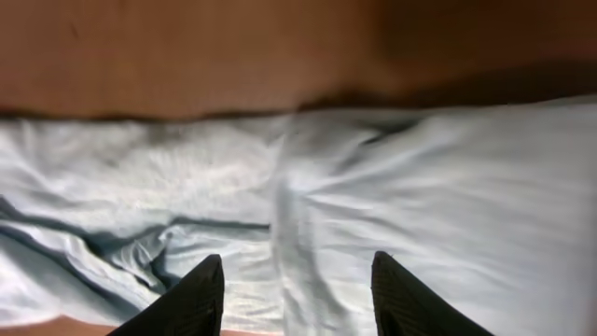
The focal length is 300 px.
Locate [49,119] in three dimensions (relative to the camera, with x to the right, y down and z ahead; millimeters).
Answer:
(-173, -33, 211)

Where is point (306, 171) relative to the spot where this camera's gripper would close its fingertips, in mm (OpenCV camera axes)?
(7, -32, 95)

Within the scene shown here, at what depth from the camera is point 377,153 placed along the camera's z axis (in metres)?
0.180

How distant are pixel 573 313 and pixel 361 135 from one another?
0.172 meters

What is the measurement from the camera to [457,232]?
0.607 ft

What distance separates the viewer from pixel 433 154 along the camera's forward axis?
17.5cm

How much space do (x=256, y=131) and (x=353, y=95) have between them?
0.204 ft

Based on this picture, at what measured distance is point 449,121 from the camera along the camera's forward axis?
16.9cm

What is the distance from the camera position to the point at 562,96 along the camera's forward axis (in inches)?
6.14

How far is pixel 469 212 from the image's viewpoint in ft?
0.592

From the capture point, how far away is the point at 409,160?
0.584 feet

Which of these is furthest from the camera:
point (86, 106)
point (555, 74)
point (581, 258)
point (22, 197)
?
point (22, 197)

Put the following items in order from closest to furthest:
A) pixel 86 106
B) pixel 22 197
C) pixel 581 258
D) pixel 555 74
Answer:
pixel 555 74 → pixel 581 258 → pixel 86 106 → pixel 22 197

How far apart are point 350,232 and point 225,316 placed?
0.120 meters

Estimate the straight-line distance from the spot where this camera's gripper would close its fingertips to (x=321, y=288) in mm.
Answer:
128

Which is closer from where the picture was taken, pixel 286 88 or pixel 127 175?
pixel 286 88

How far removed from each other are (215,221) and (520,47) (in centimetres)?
20.6

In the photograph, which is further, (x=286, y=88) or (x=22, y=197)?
(x=22, y=197)

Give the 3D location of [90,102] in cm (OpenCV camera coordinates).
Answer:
(-13.8, -4.3, 20.2)

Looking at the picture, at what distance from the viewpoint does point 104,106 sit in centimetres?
20.1

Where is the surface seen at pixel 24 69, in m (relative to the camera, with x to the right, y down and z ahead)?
(-0.184, -0.066, 0.204)

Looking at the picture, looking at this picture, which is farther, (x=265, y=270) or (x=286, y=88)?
(x=265, y=270)

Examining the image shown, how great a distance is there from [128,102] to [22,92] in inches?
3.21

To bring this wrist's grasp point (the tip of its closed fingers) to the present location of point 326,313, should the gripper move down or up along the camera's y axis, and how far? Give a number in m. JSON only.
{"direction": "down", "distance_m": 0.070}

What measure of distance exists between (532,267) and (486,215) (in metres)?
0.045

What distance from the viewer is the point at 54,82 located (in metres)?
0.203

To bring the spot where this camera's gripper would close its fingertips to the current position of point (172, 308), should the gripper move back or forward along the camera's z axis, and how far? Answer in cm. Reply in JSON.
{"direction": "back", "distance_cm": 3.3}
